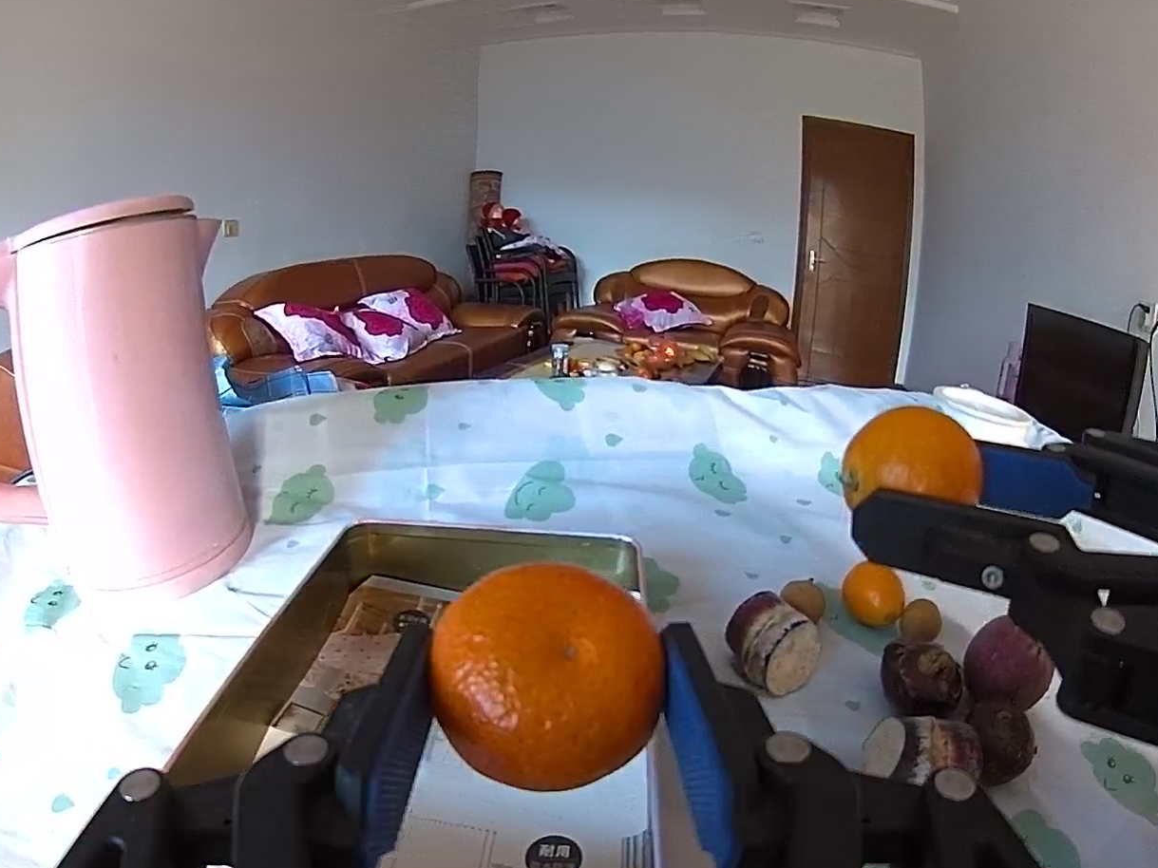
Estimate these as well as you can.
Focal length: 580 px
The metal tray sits 12 in from the camera.
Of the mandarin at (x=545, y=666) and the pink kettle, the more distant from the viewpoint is the pink kettle.
